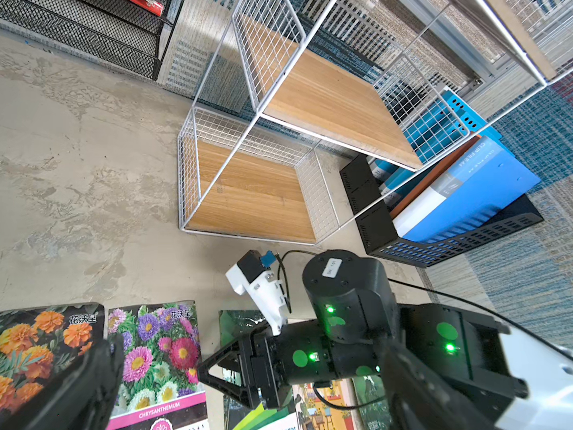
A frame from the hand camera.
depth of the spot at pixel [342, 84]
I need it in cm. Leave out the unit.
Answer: 42.8
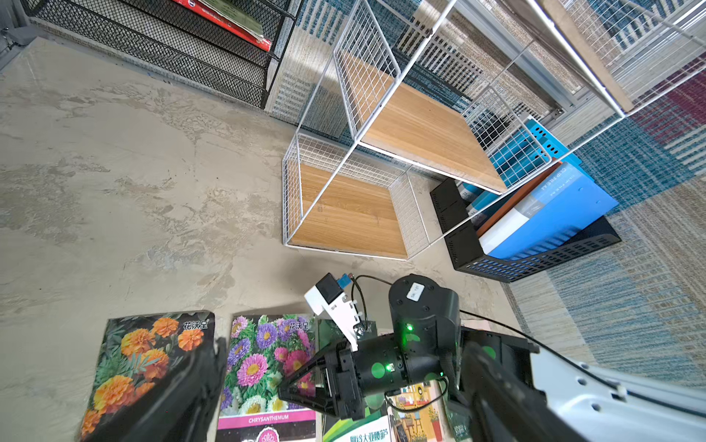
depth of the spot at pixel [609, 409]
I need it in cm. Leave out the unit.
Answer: 20.4
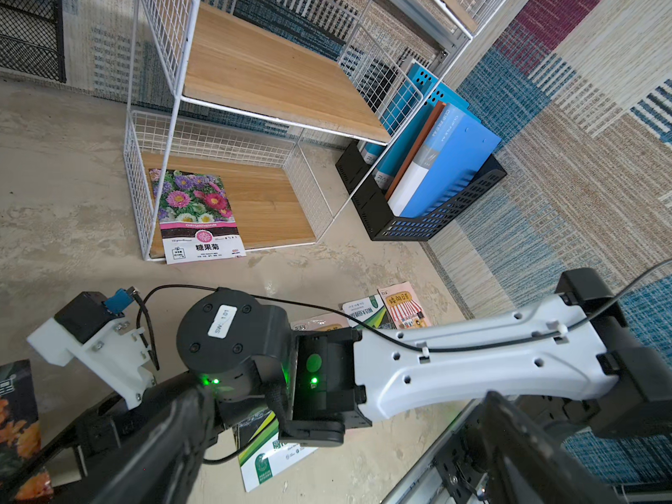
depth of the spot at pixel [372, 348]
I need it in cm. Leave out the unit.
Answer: 24.2
